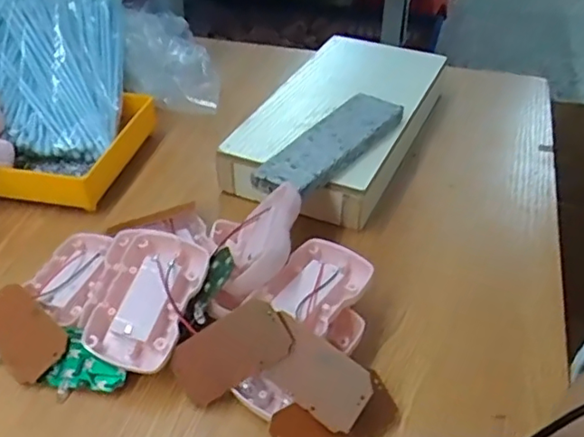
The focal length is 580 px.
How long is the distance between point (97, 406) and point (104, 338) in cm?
4.1

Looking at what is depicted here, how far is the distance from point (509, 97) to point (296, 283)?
381 mm

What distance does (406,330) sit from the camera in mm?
400

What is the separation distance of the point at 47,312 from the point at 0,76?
264 millimetres

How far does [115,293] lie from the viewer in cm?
37.0

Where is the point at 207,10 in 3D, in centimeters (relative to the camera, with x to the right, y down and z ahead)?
(-22.1, -54.5, 152.5)

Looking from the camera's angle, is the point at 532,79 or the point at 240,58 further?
the point at 240,58

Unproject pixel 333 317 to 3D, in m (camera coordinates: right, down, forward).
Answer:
(0.026, 0.062, 0.366)

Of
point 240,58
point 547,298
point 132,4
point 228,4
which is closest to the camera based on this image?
point 547,298

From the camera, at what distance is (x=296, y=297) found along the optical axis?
37.1 cm

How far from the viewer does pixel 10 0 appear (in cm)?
55.4

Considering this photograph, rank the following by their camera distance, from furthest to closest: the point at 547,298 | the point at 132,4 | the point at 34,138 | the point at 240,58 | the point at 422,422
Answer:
the point at 240,58
the point at 132,4
the point at 34,138
the point at 547,298
the point at 422,422

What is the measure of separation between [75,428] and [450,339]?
24.7 centimetres

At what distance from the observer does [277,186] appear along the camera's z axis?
1.427 ft

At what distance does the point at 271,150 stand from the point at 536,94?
324 millimetres

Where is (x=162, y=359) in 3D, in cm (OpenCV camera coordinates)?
(-8.0, 8.8, 36.1)

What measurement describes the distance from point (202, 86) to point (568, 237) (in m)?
0.88

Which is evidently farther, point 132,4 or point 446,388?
point 132,4

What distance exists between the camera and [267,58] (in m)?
0.76

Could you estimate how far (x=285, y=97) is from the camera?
1.813 ft

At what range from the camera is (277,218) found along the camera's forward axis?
38.5 centimetres

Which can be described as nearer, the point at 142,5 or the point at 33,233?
the point at 33,233

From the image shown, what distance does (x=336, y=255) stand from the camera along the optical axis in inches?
15.73
